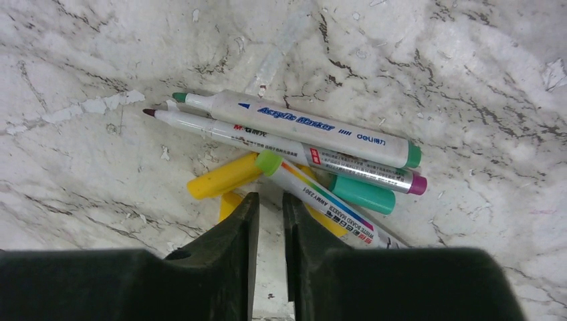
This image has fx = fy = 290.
Locate a teal cap and estimate the distance from the camera (mm).
Answer: (361, 194), 132 mm
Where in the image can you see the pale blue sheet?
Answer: Can't see any pale blue sheet
Q: distance between point (290, 30) and point (414, 51) (mm)? Number only.
Answer: 50
At which pixel can you see a green-tipped pen, and how far away, in mm?
Answer: (301, 127), 124 mm
Give a pixel on a light green cap, and its distance along the optical axis in mm.
Answer: (269, 162), 125 mm
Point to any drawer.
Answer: No drawer in view
